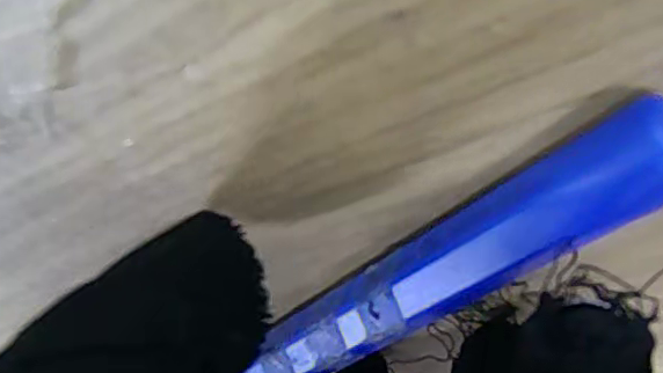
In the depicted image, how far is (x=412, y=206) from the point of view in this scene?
104 millimetres

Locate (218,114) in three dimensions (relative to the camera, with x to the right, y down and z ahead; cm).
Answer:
(-1.5, -0.9, 9.4)

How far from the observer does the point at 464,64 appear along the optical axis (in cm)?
8.2

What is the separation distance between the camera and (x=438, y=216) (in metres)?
0.104

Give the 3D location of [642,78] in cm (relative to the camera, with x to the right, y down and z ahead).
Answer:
(4.0, -1.4, 8.0)

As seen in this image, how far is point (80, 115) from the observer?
9.8 centimetres

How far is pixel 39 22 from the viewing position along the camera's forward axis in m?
0.087

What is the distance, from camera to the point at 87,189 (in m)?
0.110

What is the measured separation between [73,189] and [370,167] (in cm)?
4.9

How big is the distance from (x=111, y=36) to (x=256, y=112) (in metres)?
0.019

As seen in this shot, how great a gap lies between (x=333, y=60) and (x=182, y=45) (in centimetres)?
1.9

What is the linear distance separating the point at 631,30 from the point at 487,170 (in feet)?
0.094

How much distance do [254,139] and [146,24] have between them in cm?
2.1

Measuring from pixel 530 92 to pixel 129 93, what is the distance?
5.4 centimetres

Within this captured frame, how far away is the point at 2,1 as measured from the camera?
0.085 metres

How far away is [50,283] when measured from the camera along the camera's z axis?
13.4 centimetres

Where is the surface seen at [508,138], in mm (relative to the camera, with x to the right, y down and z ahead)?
(25, -7, 90)

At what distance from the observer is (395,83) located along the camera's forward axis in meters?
0.086
